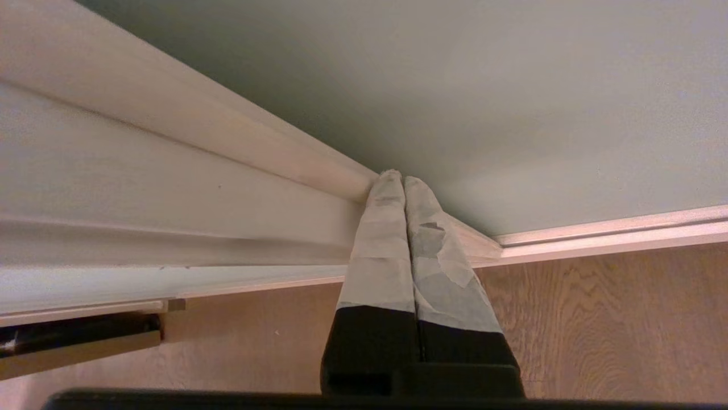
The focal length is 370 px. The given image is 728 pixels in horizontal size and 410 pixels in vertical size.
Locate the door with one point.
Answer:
(174,182)

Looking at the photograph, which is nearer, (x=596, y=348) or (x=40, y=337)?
(x=596, y=348)

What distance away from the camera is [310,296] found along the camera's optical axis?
35.38 inches

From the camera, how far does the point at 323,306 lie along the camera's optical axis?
0.88 m

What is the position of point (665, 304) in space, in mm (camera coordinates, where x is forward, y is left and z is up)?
(625, -516, -170)

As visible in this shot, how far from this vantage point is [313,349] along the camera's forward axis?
2.853 ft

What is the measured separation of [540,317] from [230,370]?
29.96 inches

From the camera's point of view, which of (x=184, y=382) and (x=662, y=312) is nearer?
(x=662, y=312)

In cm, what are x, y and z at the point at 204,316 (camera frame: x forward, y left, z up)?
(101.5, 44.9, -30.5)

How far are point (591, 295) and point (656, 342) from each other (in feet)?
0.39

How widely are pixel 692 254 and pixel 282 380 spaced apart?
87.6 centimetres

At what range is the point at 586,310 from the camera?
0.67 meters

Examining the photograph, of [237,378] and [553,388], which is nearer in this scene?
[553,388]

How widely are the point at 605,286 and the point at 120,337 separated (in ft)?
3.89

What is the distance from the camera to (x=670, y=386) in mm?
605

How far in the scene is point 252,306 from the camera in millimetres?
960

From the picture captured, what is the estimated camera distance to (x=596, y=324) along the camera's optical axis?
0.66 meters

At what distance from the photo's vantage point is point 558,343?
0.68 meters
